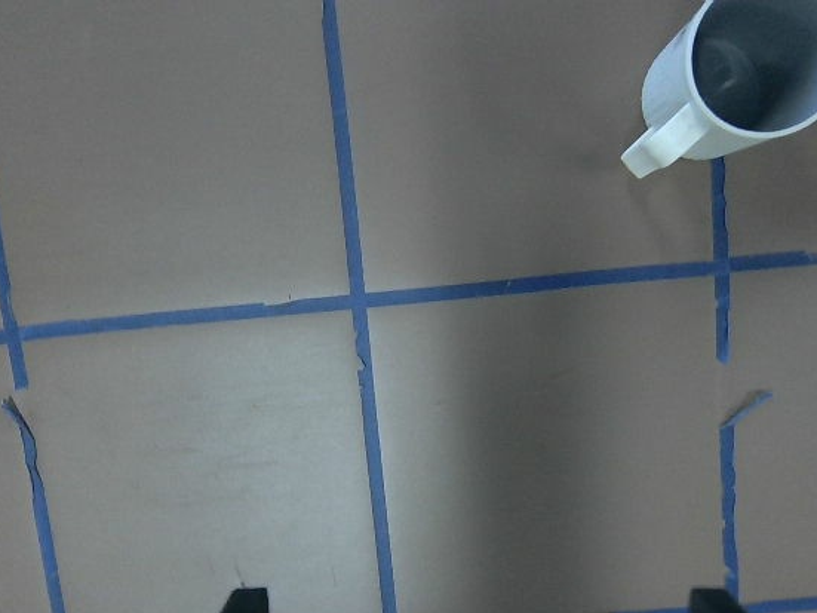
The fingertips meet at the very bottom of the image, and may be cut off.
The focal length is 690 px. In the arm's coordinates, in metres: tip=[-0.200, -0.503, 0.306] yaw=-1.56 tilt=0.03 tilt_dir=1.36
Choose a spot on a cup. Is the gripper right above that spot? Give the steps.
Cup: at (751, 70)
Going straight down, the gripper lands at: (454, 395)
Gap right in the image ≈ 0.188 m
Gap up in the image ≈ 0.202 m
Image right, in the arm's axes = (cos(yaw), sin(yaw)) = (cos(-1.56), sin(-1.56)) = (0.011, -1.000)
Image up, in the arm's axes = (-sin(yaw), cos(yaw)) = (1.000, 0.011)
Move = gap right × image right + gap up × image up = 0.188 × (0.011, -1.000) + 0.202 × (1.000, 0.011) = (0.204, -0.186) m
Target = tip + move = (-0.200, -0.503) + (0.204, -0.186) = (0.004, -0.689) m
Length of the move = √(0.204² + (-0.186)²) = 0.276 m
Lined up (within 0.02 m)? 0.276 ≥ 0.02, so no
